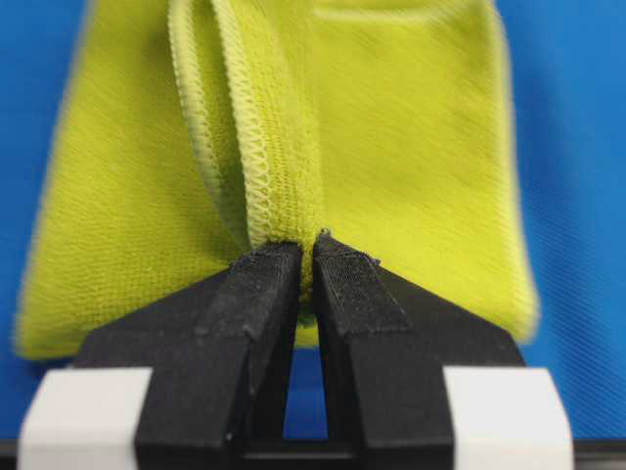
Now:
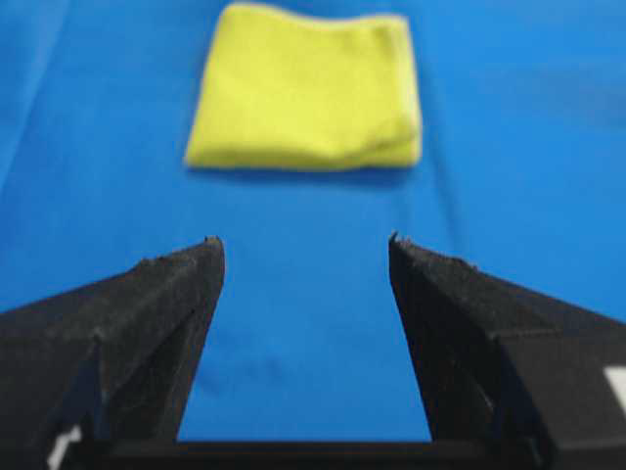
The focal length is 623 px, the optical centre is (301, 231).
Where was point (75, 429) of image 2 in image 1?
on the gripper
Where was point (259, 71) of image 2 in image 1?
out of view
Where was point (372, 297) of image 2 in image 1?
out of view
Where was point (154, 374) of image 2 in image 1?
on the gripper
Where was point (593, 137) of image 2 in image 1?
out of view
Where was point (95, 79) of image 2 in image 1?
out of view
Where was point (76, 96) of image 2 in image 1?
out of view
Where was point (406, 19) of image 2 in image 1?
out of view
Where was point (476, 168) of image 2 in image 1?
out of view
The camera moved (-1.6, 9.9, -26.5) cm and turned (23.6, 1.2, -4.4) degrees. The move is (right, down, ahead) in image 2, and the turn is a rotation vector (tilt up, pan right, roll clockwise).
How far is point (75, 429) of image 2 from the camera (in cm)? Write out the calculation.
Same point in image 1: it moves with the camera, so can't triangulate
Estimated depth ~ 8.8 cm
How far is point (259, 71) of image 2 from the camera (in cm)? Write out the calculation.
Same point in image 1: out of view, so can't triangulate
Estimated depth ~ 42.5 cm
